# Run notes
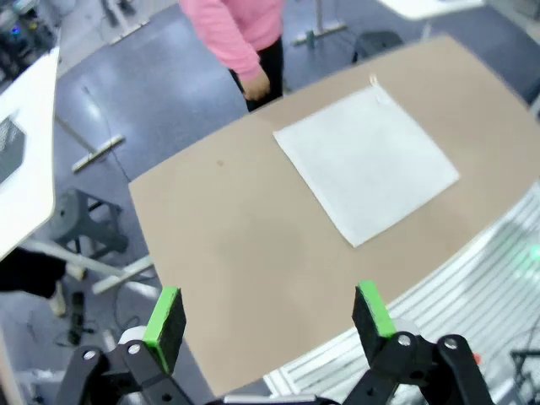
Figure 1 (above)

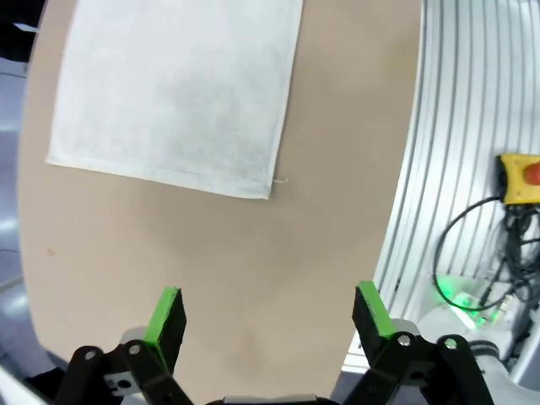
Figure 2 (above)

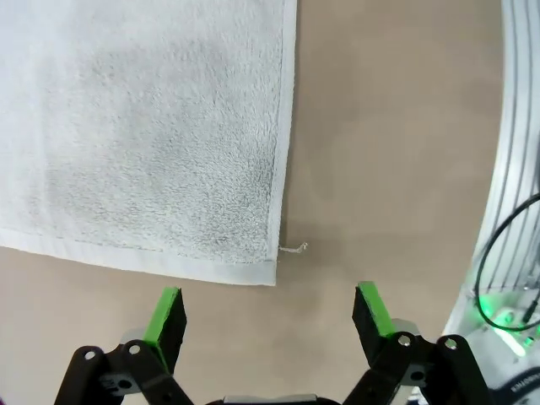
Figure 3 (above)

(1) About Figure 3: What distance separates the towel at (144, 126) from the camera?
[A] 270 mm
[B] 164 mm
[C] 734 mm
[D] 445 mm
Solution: [B] 164 mm
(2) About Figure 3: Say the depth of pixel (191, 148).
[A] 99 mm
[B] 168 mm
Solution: [B] 168 mm
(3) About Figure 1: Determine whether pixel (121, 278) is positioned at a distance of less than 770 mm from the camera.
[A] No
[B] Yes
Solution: [A] No
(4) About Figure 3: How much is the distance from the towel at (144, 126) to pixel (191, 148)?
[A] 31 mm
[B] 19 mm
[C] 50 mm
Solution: [A] 31 mm
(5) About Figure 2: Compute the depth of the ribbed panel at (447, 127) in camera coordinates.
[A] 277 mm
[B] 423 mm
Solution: [B] 423 mm
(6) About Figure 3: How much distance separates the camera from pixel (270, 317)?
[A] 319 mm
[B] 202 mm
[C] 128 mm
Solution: [B] 202 mm
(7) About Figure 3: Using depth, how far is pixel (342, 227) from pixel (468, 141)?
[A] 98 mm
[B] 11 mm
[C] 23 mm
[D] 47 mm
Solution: [A] 98 mm
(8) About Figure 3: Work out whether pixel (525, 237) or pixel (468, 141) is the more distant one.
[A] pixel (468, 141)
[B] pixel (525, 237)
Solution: [B] pixel (525, 237)
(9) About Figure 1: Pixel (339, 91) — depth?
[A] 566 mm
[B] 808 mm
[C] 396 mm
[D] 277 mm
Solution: [B] 808 mm
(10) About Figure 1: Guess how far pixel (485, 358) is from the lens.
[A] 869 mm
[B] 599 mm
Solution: [B] 599 mm
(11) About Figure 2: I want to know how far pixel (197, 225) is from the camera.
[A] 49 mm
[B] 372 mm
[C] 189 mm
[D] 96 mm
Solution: [B] 372 mm
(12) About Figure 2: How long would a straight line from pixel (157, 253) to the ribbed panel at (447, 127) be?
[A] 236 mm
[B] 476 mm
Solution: [B] 476 mm
